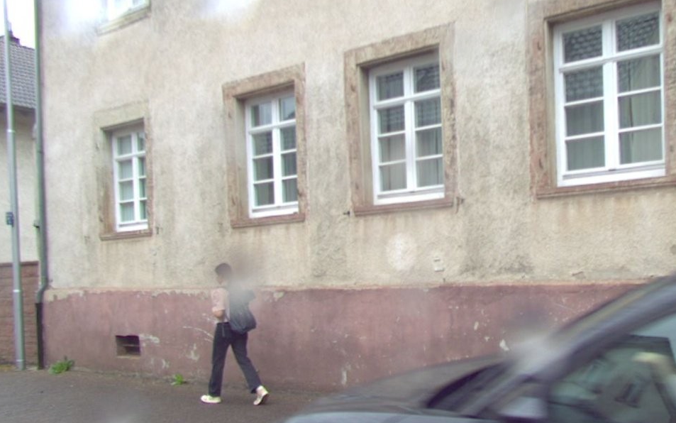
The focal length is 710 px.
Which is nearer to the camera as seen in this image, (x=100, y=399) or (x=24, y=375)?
(x=100, y=399)

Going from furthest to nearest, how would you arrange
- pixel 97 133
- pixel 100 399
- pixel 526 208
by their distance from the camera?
1. pixel 97 133
2. pixel 100 399
3. pixel 526 208

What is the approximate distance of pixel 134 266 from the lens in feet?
33.4

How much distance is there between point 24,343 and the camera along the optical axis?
1204 centimetres

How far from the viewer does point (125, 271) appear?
1031cm

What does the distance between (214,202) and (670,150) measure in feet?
17.8

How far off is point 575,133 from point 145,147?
6413 mm

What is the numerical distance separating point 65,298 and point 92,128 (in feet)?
8.29

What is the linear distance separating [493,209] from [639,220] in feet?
4.46

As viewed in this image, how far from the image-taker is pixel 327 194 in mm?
7899

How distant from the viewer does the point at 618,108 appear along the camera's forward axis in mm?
6004

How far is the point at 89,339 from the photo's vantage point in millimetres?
10716

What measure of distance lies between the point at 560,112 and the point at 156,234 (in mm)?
5792

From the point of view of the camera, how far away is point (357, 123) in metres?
7.65

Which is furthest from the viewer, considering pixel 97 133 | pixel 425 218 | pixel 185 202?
pixel 97 133

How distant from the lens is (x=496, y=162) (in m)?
6.54

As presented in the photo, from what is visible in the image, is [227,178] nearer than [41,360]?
Yes

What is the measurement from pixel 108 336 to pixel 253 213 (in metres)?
3.23

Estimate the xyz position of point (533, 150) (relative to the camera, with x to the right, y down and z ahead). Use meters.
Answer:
(1.77, -0.53, 6.29)

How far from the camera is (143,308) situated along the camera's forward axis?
9894 millimetres

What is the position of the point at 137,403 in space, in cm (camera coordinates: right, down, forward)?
(-233, 218, 839)

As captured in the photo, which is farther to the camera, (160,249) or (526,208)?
(160,249)

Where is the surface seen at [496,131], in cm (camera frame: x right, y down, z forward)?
(148, -72, 652)
